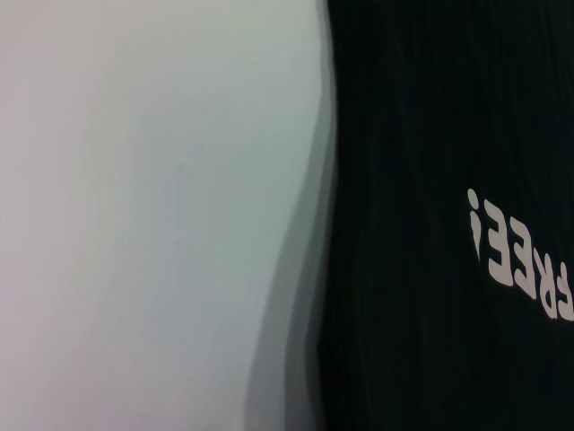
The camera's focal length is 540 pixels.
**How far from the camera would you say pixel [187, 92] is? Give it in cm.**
19.1 cm.

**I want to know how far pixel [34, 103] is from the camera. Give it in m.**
0.149 m.

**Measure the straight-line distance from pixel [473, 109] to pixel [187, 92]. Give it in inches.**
Approximately 9.8 in.

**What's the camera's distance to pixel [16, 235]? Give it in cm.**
Roughly 13.6 cm from the viewpoint.

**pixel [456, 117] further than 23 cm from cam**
Yep

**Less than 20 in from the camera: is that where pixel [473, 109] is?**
Yep

